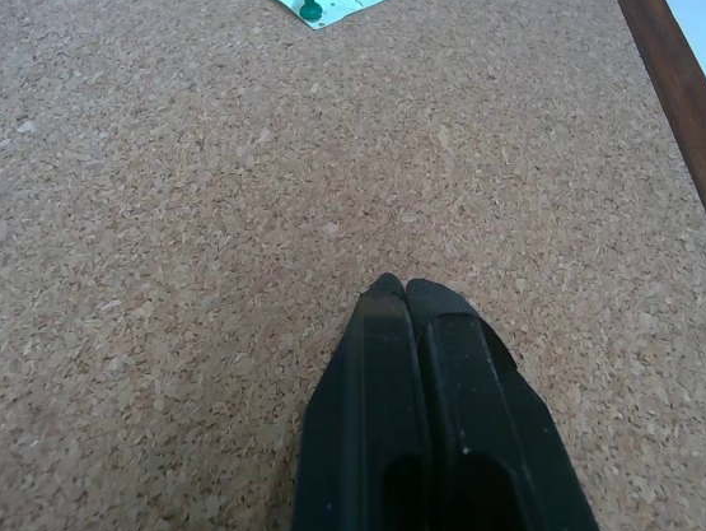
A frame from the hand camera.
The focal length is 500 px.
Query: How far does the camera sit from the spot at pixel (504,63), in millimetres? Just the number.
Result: 162
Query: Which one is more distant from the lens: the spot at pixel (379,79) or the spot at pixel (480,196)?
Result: spot at pixel (379,79)
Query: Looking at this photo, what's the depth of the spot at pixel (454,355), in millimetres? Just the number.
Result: 71
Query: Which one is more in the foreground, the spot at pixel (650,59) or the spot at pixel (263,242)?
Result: spot at pixel (263,242)
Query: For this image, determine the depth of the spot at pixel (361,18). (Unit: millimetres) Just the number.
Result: 171
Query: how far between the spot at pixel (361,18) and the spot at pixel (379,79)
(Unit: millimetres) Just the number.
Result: 35
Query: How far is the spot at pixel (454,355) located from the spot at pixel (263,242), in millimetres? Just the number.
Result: 59
